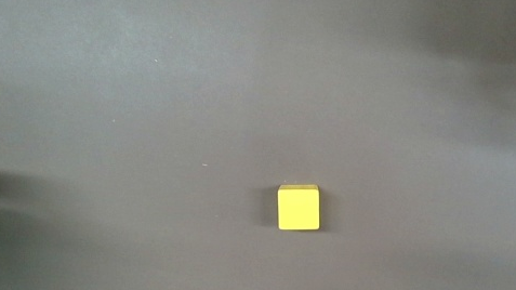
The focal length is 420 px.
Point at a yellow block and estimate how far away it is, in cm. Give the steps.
Position in the image: (296, 200)
Endpoints: (299, 185), (299, 229)
Size in the image = 229 - 185 = 44 px
Actual size ≈ 5.4 cm
Distance = focal length × actual size / size in the image = 420 × 5.4 / 44 = 51.5 cm
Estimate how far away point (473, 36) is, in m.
0.51
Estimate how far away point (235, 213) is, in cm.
56.5
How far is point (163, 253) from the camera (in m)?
0.58
